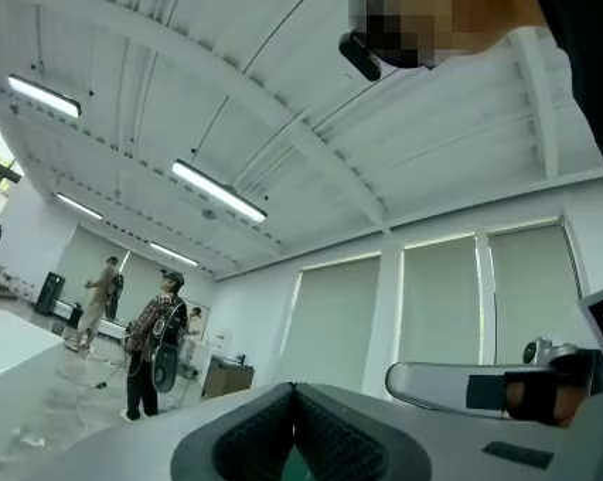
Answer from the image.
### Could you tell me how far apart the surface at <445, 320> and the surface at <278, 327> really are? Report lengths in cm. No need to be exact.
230 cm

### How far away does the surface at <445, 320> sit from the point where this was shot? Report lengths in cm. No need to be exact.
168 cm

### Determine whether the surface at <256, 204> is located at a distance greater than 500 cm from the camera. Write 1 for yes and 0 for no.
0

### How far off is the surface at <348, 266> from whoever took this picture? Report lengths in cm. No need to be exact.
290 cm

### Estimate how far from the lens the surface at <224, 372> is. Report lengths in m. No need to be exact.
2.66 m

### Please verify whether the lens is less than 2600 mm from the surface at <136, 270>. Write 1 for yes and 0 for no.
0

